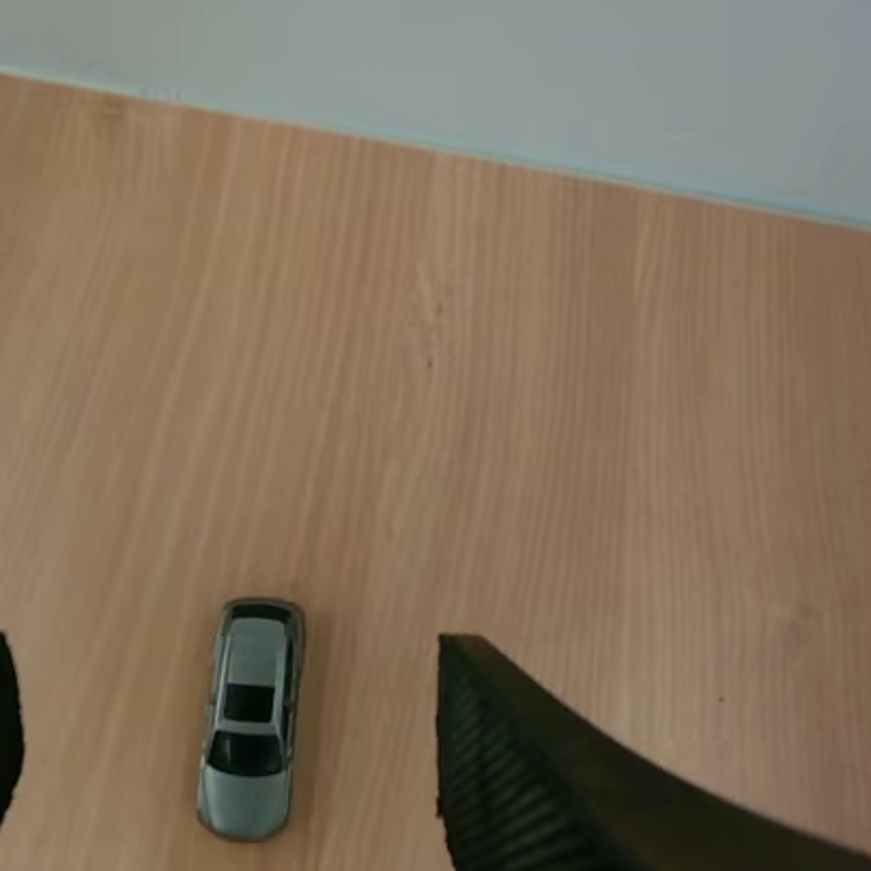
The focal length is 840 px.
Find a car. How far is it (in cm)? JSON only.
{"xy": [259, 646], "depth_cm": 24.0}
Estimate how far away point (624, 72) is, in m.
0.284
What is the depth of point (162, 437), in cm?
28.3
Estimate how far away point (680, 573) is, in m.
0.275
